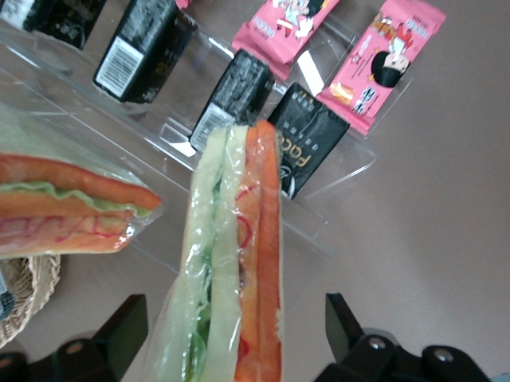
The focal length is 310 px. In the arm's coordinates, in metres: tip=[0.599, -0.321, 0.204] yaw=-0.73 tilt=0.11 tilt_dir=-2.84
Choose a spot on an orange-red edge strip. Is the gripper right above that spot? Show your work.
Orange-red edge strip: pixel (269, 263)
Going straight down, the gripper lands at: (239, 296)
Error right in the image ~ 0.016 m
Error up in the image ~ 0.020 m
Image right, in the arm's axes = (cos(yaw), sin(yaw)) = (cos(-0.73), sin(-0.73)) = (0.745, -0.667)
Image up, in the arm's axes = (-sin(yaw), cos(yaw)) = (0.667, 0.745)
Move = error right * image right + error up * image up = 0.016 * (0.745, -0.667) + 0.020 * (0.667, 0.745) = (0.025, 0.004) m
Goal = tip + move = (0.599, -0.321) + (0.025, 0.004) = (0.624, -0.317) m
Distance to move = sqrt(0.025**2 + 0.004**2) = 0.025 m
Lined up (within 0.02 m)? 0.025 >= 0.02, so no
